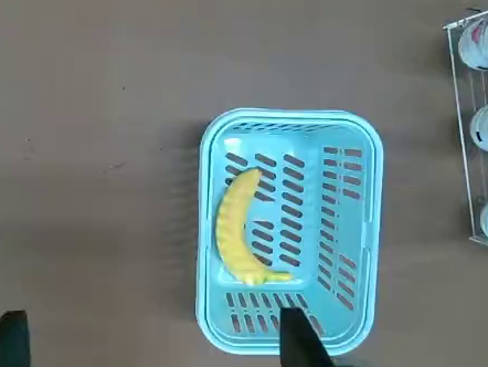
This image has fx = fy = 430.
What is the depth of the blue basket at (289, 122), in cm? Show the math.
Real span ≈ 20.0 cm
Edges: (197, 231), (379, 233)
Span in the image = √((379 − 197)² + (233 − 231)²) = 182 px
Depth = focal length × real span ÷ span in the image = 430 × 20.0 ÷ 182 = 47.3 cm
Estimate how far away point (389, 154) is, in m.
0.62
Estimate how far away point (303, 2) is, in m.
0.60
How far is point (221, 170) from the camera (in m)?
0.61
